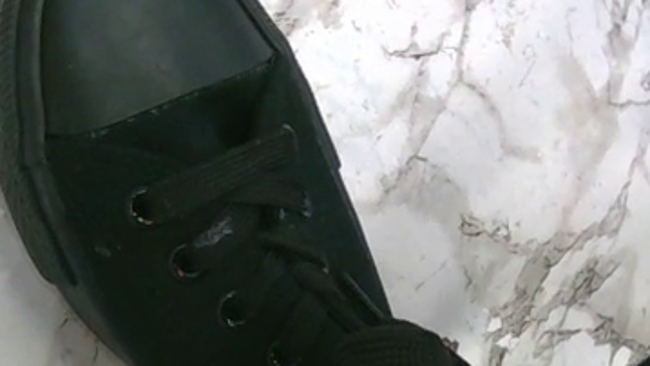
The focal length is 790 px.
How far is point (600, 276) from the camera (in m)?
0.367
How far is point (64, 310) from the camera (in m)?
0.210
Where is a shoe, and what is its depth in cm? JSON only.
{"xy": [160, 136], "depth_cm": 18.0}
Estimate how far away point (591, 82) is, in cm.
36.6
